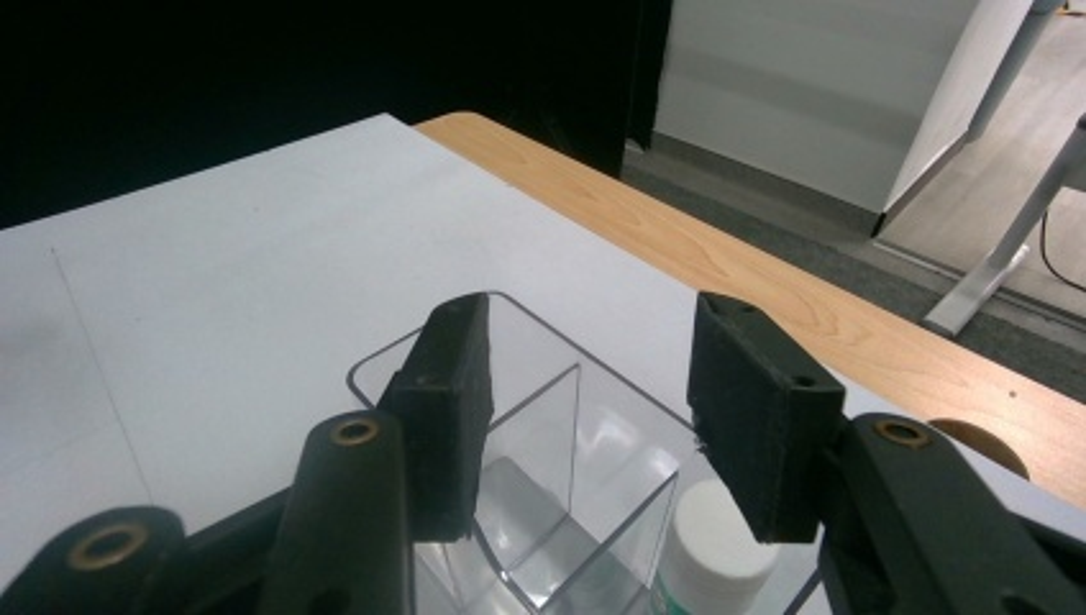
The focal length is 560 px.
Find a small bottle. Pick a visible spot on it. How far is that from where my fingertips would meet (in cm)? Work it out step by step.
Where the fingertips would meet: pixel (586, 339), depth: about 11.2 cm
Small bottle: pixel (713, 570), depth: about 12.4 cm
Ahead = object depth - fingertip depth = 12.4 - 11.2 = 1.2 cm
Right of the fingertips: about 3.0 cm
Down from the fingertips: about 5.2 cm
Total distance = sqrt(ahead^2 + right^2 + down^2) = sqrt(1.2^2 + 3.0^2 + 5.2^2) = 6.1 cm
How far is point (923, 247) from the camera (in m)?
1.507
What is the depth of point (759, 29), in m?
1.482
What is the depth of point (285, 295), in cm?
34.9
